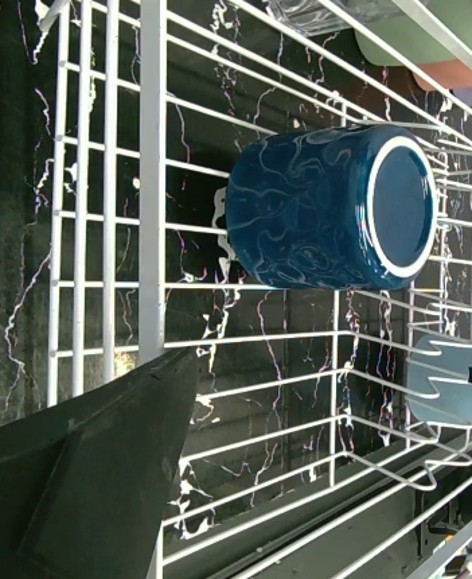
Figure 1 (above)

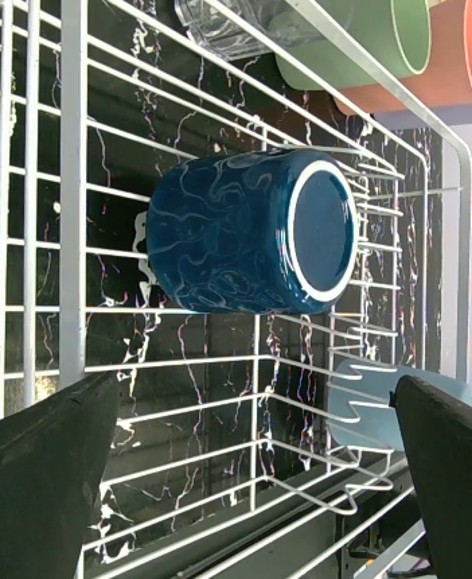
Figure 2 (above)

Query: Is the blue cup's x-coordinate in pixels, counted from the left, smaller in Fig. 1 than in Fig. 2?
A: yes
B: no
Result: B: no
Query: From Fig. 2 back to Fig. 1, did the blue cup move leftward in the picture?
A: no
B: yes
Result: A: no
